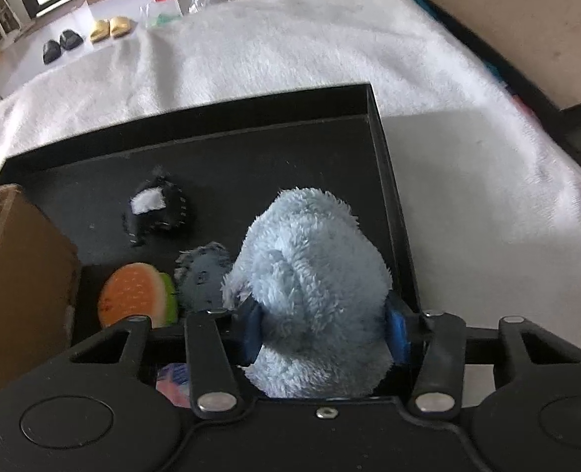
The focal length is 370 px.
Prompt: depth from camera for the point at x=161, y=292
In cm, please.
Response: 21.5 centimeters

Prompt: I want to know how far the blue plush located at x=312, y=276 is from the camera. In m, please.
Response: 0.116 meters

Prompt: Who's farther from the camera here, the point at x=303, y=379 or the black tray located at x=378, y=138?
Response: the black tray located at x=378, y=138

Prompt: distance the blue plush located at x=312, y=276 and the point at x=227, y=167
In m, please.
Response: 0.198 meters

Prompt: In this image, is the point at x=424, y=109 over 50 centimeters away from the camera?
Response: no

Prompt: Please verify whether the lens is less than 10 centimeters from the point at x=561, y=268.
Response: no

